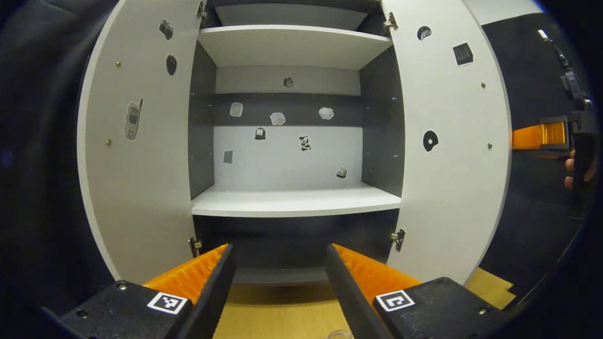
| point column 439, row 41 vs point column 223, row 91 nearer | point column 439, row 41 |
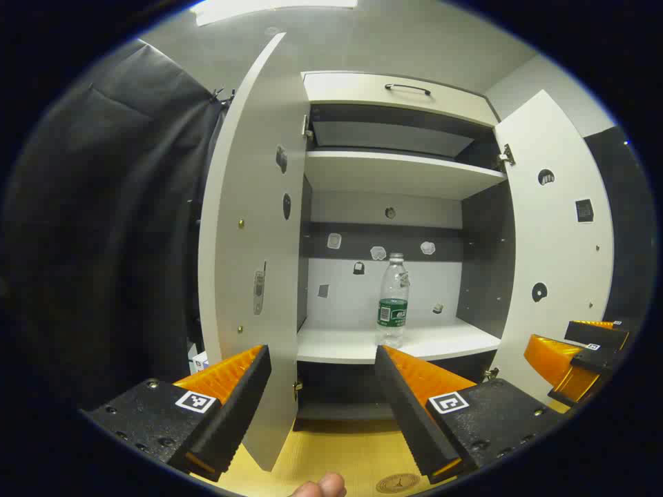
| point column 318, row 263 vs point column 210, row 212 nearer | point column 210, row 212 |
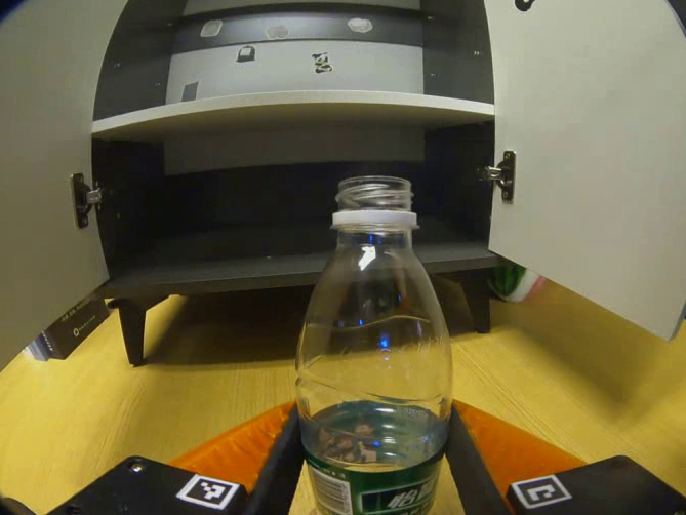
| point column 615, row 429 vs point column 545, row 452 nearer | point column 545, row 452 |
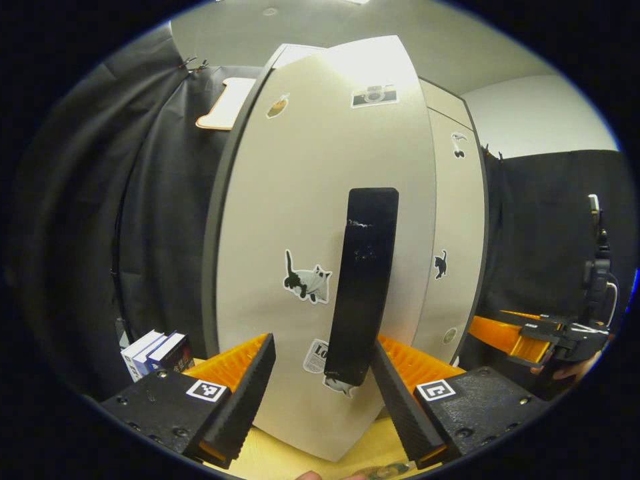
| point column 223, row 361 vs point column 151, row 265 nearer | point column 223, row 361 |
